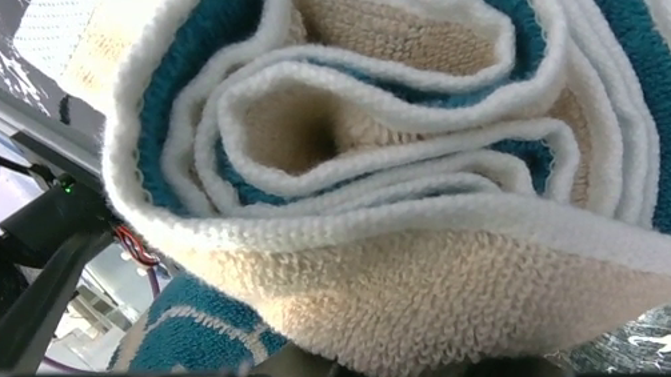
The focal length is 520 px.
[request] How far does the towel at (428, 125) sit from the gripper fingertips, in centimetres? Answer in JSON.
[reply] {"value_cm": 8.4}
